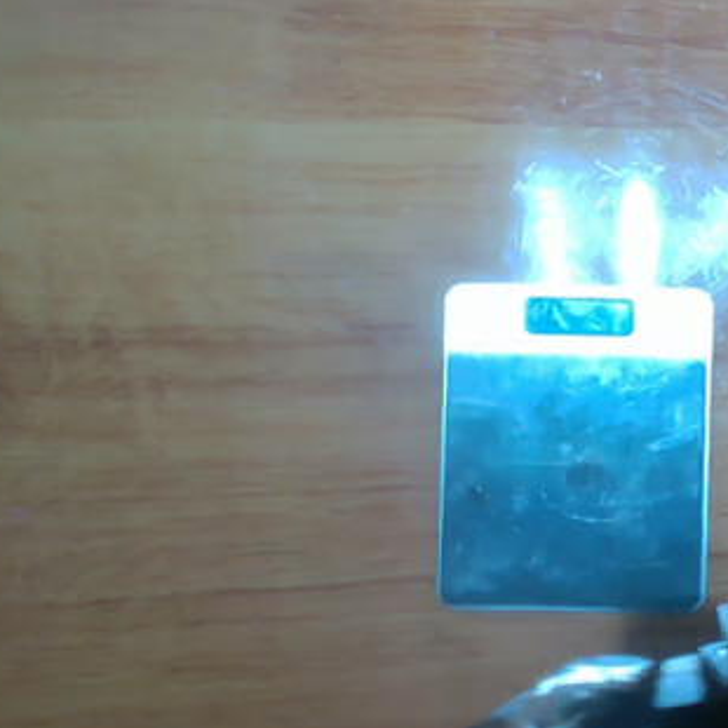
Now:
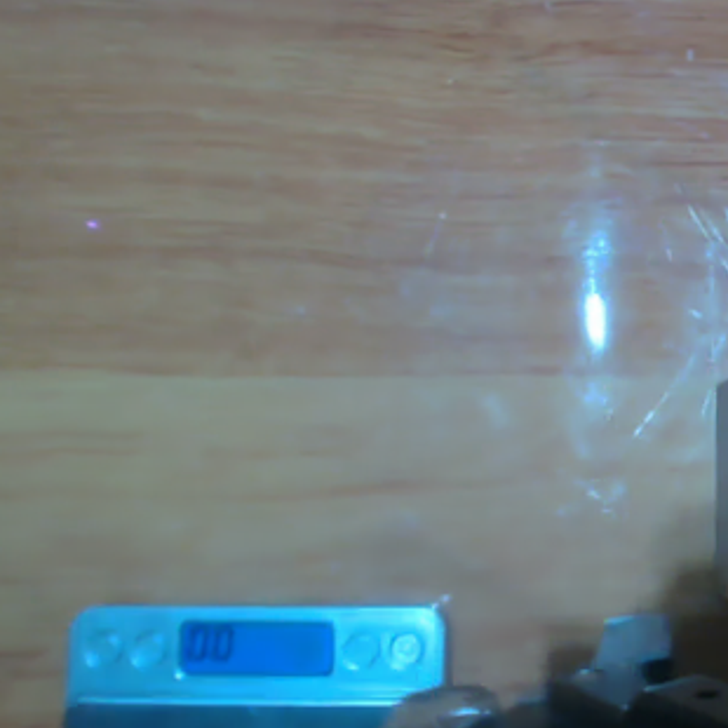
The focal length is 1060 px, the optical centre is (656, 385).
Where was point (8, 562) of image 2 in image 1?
[387, 259]
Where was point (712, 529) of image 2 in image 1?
out of view
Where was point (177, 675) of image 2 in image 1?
[523, 333]
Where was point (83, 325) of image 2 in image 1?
[439, 85]
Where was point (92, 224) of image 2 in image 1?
[443, 9]
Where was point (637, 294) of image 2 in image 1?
out of view
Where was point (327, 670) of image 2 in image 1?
[628, 333]
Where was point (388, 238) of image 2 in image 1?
[663, 22]
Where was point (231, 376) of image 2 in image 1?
[548, 125]
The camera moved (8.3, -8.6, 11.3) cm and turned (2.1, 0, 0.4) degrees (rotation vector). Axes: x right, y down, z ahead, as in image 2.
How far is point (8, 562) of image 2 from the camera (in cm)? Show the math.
Same point in image 1: (387, 259)
Lens distortion: small
With the camera's turn undone = (387, 259) rotated by (-2.1, 0, -0.4) degrees = (387, 300)
Parallax in x = 387 - 8 = 379 px
Pixels from centre = 387 - 656 = -269 px
Depth = (focal length * move right - pixels from centre * move ahead) / parallax = (1060 * 8.3 - (-269) * 11.3) / 379 = (8798 - (-3039.7)) / 379 = 11837.7 / 379 = 31.2 cm
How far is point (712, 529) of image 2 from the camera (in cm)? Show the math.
Same point in image 1: out of view, so can't triangulate
Depth by eye: about 31.9 cm
